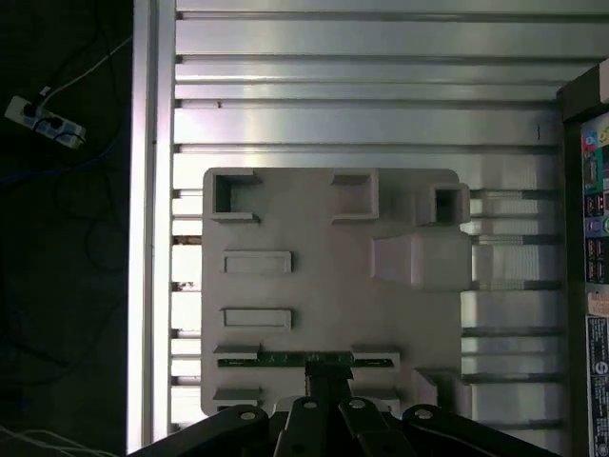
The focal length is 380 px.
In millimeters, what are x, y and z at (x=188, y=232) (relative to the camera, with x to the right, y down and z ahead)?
(-98, -1, 324)

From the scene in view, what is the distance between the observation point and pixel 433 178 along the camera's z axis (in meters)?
0.32

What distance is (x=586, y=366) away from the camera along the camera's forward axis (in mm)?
304

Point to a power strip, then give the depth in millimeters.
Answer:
(43, 118), 1130 millimeters

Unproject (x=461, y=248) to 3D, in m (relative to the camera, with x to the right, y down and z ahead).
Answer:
(0.075, 0.007, 0.178)

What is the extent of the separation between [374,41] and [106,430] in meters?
1.28

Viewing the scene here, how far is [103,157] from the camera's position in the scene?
1.15 meters

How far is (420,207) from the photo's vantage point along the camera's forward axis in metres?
0.30

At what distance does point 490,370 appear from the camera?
1.053 ft

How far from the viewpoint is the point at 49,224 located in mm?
1138

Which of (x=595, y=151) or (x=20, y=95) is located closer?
(x=595, y=151)

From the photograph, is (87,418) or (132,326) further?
(87,418)

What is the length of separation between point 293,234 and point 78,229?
3.496ft

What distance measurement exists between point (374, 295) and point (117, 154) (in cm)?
108.8

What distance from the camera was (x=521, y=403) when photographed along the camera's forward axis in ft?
1.05

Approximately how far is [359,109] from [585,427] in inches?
12.66

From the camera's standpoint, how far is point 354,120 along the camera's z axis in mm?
329

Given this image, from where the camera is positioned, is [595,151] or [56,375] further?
[56,375]
